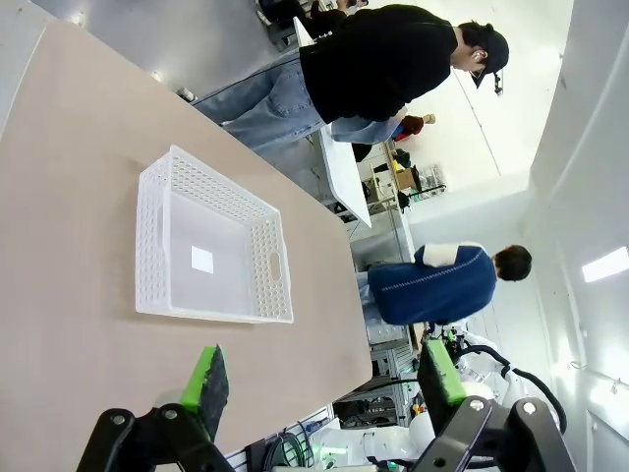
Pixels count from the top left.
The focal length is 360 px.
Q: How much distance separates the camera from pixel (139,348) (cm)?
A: 37.5 cm or so.
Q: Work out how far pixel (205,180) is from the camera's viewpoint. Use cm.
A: Close to 50.1 cm.
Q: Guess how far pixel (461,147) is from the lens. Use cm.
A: Maybe 422.7 cm.
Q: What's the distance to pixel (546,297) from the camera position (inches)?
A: I'd estimate 164.3 in.
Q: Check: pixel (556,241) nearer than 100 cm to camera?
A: No
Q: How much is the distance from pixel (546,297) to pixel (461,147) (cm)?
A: Close to 239.0 cm.
